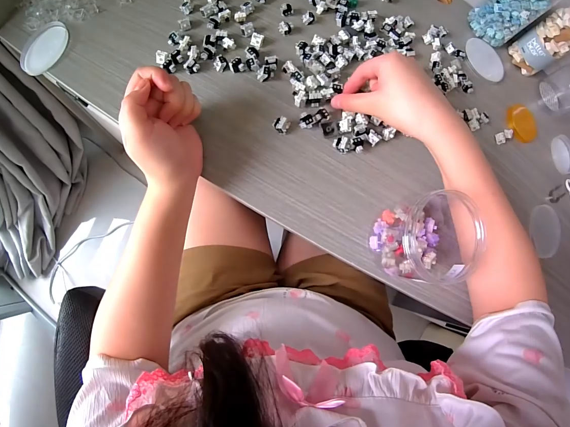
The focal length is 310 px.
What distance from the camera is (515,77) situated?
0.390m

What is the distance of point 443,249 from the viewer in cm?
32.1

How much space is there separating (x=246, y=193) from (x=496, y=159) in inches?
13.50

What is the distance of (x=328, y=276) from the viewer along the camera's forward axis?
0.482 meters

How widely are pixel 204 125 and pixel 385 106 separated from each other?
0.618 ft

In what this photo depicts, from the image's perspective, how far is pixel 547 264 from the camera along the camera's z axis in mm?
353

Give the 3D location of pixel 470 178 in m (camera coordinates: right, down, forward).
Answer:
(0.168, -0.030, 0.249)

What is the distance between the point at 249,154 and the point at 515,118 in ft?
1.302

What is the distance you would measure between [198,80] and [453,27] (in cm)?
39.6

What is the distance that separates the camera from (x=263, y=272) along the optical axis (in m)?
0.468

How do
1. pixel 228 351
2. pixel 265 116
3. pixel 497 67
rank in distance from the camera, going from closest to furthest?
pixel 228 351, pixel 265 116, pixel 497 67

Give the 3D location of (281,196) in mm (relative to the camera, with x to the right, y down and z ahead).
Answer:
(-3, -18, 320)

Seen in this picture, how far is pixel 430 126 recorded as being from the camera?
25.3cm

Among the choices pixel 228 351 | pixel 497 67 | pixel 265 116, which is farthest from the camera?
pixel 497 67

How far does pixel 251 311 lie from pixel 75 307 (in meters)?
0.233

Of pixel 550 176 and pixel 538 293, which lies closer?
pixel 538 293

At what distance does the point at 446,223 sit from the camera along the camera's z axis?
32.3 cm

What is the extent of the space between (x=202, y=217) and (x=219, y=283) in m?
0.105

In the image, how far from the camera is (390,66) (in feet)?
0.852

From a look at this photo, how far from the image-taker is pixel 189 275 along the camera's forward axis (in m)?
0.430

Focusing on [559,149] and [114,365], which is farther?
[559,149]

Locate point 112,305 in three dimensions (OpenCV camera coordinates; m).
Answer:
(-0.177, 0.095, 0.276)

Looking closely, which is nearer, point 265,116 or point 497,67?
point 265,116
